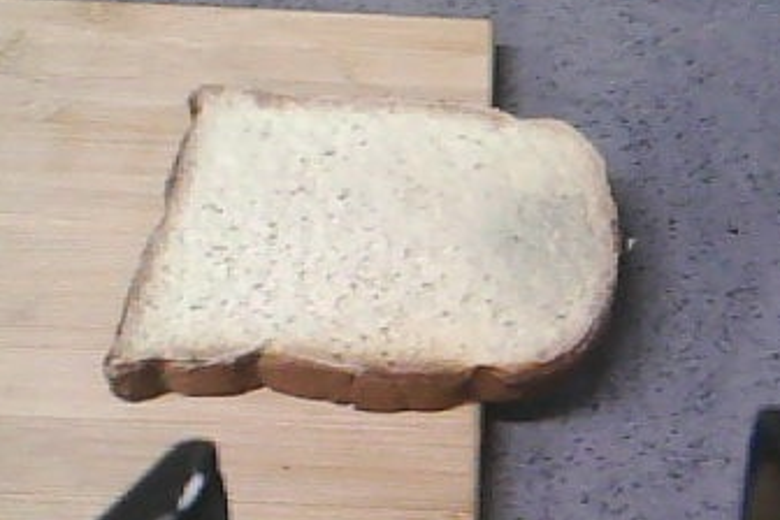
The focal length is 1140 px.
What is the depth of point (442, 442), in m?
0.313
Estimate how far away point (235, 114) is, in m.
0.368
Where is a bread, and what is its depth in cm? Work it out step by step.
Location: (384, 254)
Endpoints: (149, 241), (614, 275)
Span in pixels = sqrt((614 - 149)**2 + (275 - 241)**2) = 466 px
Real span ~ 13.6 cm
Depth = focal length * real span / span in pixels = 1140 * 13.6 / 466 = 33.3 cm
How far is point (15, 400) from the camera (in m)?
0.319
